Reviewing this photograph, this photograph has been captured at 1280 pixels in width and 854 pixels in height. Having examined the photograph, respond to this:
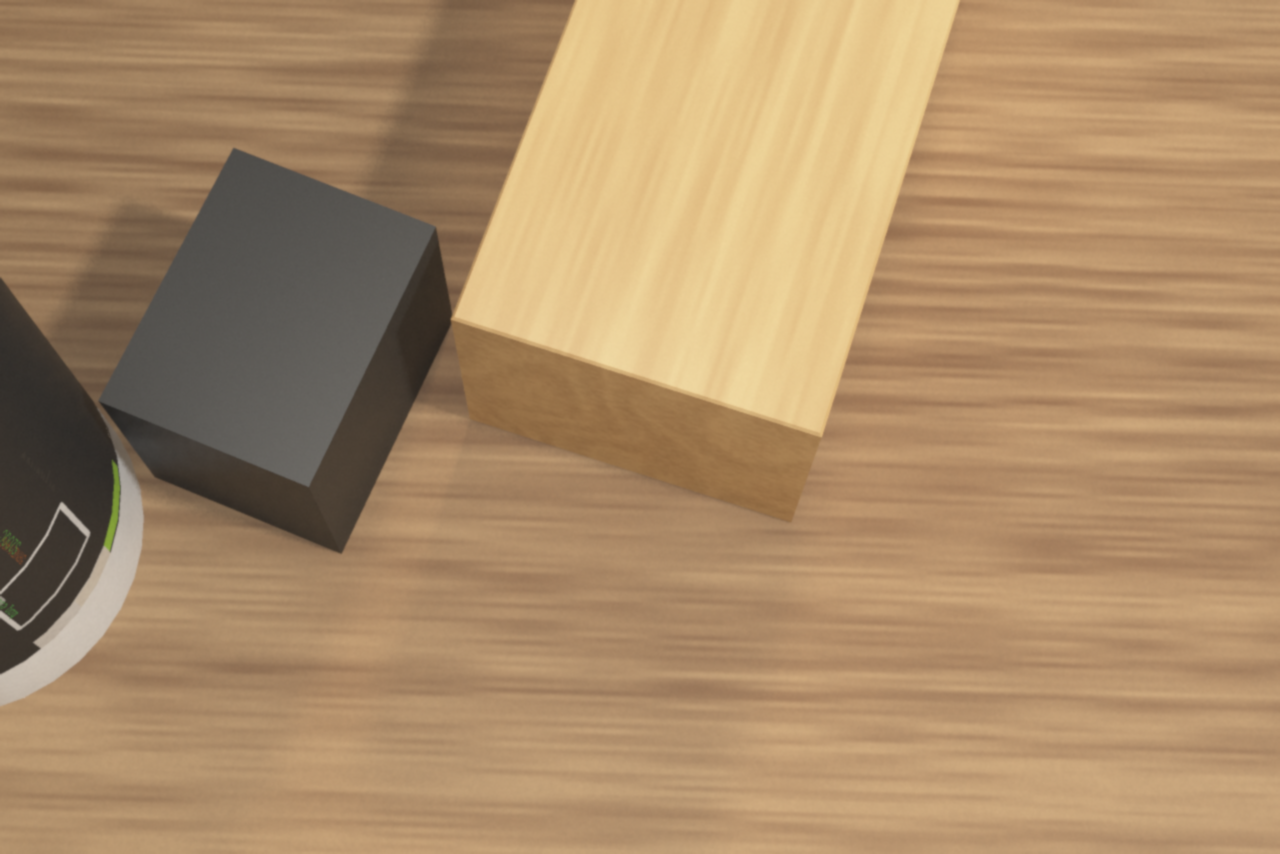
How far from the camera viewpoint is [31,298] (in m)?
0.303

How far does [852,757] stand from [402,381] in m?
0.086

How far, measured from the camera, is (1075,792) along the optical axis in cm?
28.2

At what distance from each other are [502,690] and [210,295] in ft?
0.235

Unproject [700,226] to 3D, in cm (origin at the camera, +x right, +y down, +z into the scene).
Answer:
(0.8, -2.7, 26.3)

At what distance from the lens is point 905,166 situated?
0.875ft

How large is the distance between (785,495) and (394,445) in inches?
2.41

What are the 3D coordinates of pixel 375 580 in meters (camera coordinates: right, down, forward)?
(-0.040, 0.023, 0.290)

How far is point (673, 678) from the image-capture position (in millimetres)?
286

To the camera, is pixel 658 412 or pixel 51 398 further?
pixel 658 412

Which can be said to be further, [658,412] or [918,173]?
[918,173]

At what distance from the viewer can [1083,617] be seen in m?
0.290

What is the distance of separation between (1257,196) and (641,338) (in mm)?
117

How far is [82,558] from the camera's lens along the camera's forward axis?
26.4 centimetres

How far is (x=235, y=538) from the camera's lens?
29.1cm

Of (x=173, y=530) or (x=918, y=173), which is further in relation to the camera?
(x=918, y=173)

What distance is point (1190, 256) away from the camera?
1.016 feet

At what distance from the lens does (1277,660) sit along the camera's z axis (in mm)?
289

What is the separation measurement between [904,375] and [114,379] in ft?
0.393

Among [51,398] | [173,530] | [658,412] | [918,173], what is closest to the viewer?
[51,398]

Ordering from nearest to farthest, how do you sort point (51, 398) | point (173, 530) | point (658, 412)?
point (51, 398) < point (658, 412) < point (173, 530)

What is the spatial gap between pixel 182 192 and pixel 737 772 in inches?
5.00

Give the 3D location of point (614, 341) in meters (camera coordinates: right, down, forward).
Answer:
(-0.003, -0.011, 0.257)
